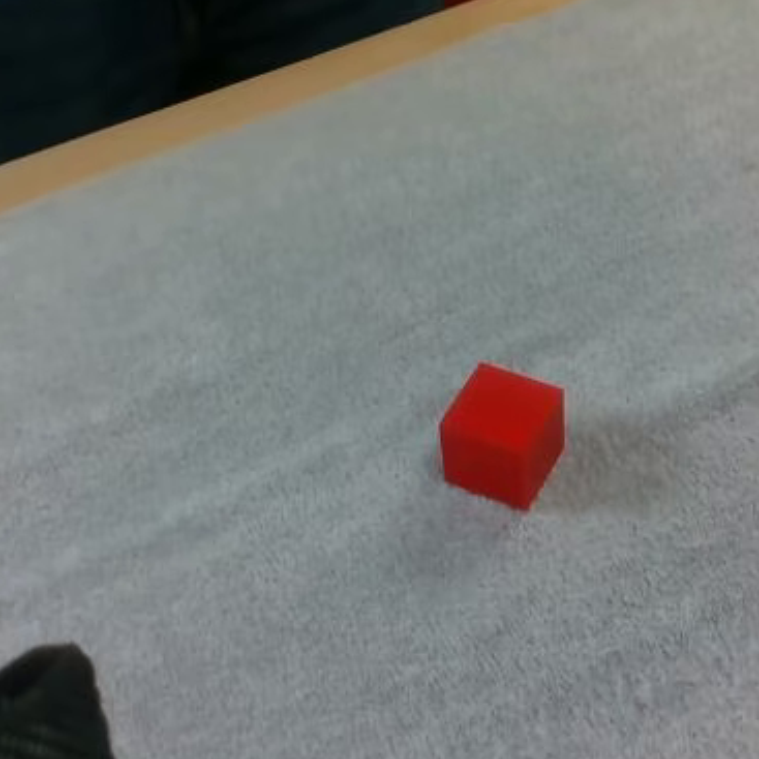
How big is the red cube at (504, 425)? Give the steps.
True span ≈ 5.3 cm
Edges: (481, 495), (521, 375)
Apparent span = √((521 − 481)² + (495 − 375)²) = 126 px
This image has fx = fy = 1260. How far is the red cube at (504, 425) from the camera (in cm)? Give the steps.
Depth = focal length × true span ÷ apparent span = 1260 × 5.3 ÷ 126 = 53.0 cm
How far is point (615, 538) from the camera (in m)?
0.52
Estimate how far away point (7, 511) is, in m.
0.54
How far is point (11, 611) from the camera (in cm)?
50.8
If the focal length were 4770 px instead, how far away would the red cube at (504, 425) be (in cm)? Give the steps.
Depth = focal length × true span ÷ apparent span = 4770 × 5.3 ÷ 126 = 200.6 cm
